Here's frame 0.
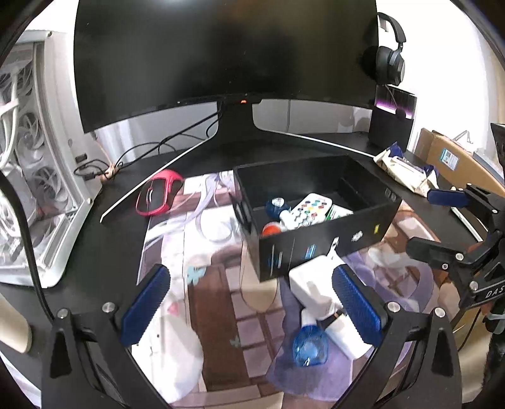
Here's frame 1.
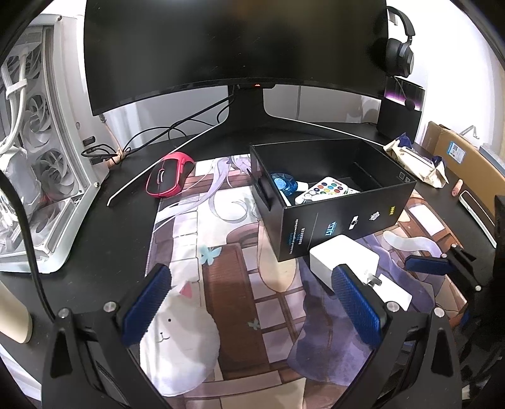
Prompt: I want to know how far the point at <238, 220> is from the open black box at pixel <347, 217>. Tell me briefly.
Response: Somewhere around 13 centimetres.

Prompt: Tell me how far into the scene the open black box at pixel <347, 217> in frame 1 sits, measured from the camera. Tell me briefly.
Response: Looks like 16 centimetres.

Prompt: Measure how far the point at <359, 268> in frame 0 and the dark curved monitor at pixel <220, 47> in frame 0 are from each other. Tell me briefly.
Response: Looks like 36 centimetres.

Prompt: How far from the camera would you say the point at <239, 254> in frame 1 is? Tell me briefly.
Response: It's roughly 20 centimetres from the lens.

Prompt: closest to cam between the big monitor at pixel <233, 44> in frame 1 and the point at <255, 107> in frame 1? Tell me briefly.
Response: That's the big monitor at pixel <233, 44> in frame 1.

